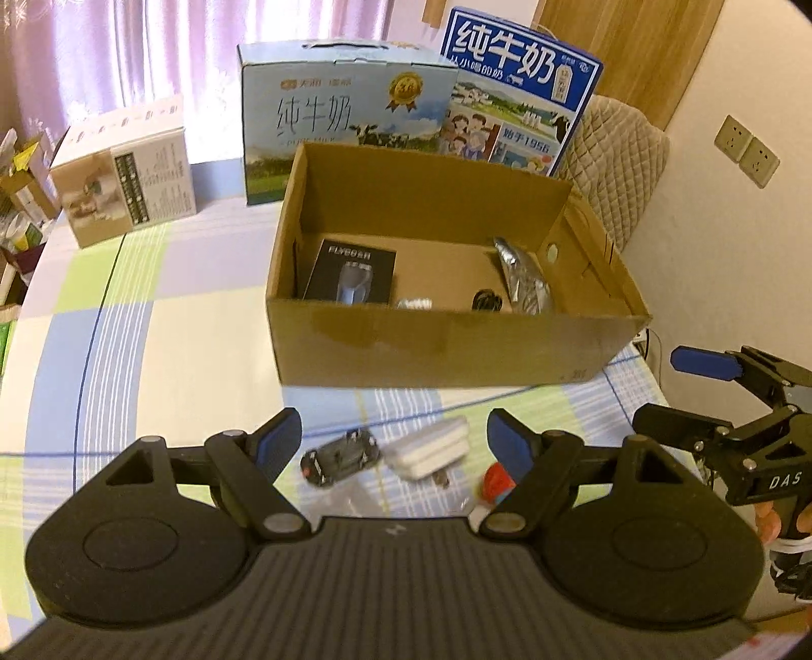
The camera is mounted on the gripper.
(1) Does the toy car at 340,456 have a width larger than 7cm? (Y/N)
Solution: N
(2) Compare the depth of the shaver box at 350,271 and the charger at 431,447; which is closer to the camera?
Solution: Of the charger at 431,447 and the shaver box at 350,271, the one nearer the lens is the charger.
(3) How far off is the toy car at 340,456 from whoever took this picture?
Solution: From where the picture was taken, the toy car at 340,456 is about 29.2cm away.
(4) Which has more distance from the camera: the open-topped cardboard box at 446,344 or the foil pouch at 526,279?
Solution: Between the open-topped cardboard box at 446,344 and the foil pouch at 526,279, the one that lies farther from the camera is the foil pouch.
